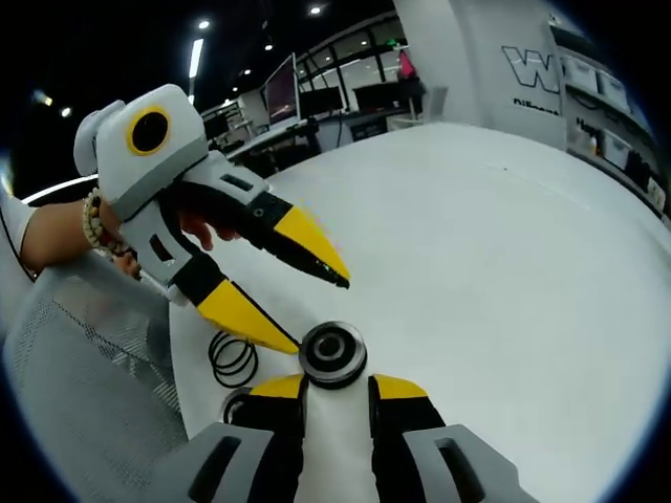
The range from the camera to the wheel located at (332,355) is 123mm.
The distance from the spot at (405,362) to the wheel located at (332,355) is 48mm.
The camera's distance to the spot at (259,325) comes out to 88mm.
